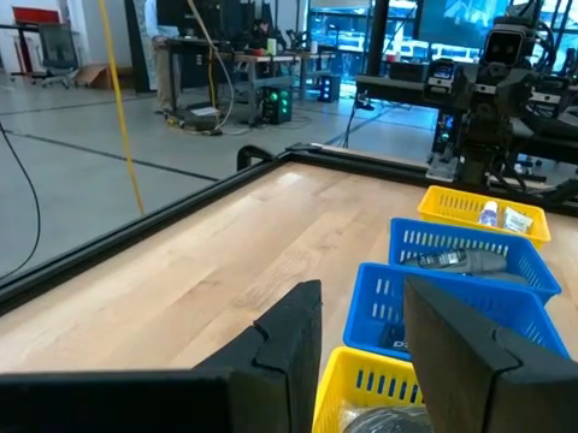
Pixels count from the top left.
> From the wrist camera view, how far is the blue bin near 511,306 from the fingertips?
Looks like 27.6 cm.
